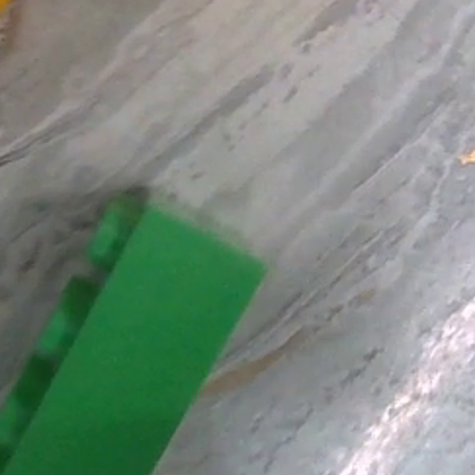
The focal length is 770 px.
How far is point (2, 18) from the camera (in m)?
0.13
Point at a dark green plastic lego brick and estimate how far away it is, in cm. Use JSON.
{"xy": [129, 348], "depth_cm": 10.8}
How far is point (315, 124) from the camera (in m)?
0.14
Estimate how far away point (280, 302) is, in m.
0.14
